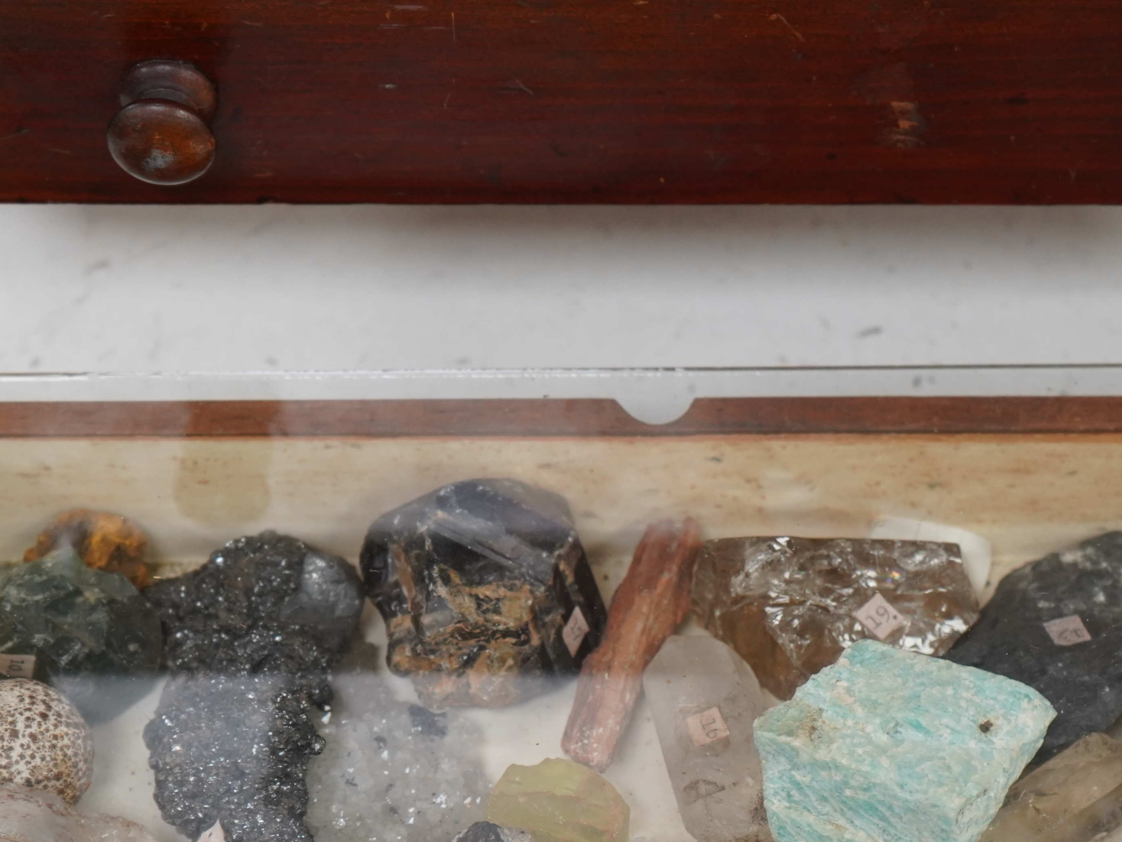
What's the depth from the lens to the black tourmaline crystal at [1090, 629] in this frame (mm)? 821 millimeters
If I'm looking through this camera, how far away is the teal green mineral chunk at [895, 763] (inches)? 30.4 inches
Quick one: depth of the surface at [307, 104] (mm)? 837 millimeters
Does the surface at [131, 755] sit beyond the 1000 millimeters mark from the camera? No
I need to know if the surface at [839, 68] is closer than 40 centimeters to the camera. No
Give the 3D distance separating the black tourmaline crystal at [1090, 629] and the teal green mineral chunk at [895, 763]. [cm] 7.7 centimeters
